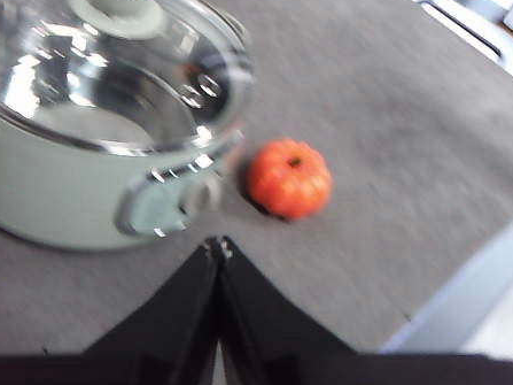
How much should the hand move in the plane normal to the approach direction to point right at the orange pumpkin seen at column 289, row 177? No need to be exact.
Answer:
right 0.07 m / down 0.13 m
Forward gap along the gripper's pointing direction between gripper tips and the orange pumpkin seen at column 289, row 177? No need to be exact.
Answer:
roughly 0.34 m
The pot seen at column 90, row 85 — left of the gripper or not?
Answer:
yes
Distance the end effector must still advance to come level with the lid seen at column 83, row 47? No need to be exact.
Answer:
roughly 0.35 m
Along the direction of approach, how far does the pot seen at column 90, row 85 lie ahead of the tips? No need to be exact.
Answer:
roughly 0.38 m
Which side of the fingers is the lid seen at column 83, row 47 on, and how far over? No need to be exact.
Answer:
left 0.12 m
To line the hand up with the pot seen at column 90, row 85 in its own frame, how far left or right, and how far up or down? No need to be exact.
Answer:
left 0.12 m / down 0.05 m
